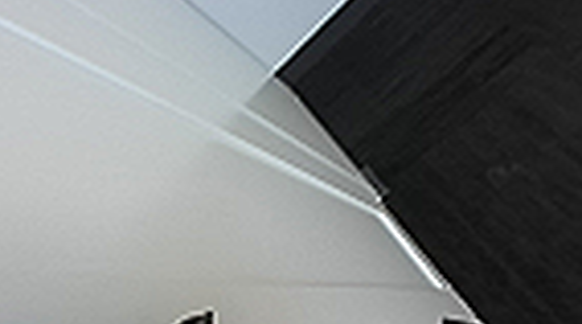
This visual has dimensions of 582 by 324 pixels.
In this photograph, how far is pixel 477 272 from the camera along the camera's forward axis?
87.0 cm

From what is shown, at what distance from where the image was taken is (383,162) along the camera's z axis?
1.054 meters

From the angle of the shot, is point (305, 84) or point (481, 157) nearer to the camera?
point (481, 157)

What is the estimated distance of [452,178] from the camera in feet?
3.094

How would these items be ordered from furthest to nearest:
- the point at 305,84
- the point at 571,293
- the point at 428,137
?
the point at 305,84 > the point at 428,137 > the point at 571,293

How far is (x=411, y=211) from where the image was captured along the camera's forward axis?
38.47 inches

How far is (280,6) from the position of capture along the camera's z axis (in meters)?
1.107

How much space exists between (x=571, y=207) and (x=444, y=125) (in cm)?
32.7

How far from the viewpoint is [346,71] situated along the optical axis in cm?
120.4

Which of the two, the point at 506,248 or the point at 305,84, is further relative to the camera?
the point at 305,84

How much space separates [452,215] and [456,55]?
0.440 m

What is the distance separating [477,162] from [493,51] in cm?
29.9

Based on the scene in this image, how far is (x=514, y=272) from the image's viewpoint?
2.730 feet

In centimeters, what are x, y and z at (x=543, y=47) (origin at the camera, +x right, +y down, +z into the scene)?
(61.0, -27.9, 91.1)

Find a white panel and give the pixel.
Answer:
[84,194]

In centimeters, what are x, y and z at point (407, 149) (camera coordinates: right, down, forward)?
(32.4, -3.4, 102.5)

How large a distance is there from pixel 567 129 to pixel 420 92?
348 mm

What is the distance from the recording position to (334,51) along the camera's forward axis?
1.255m
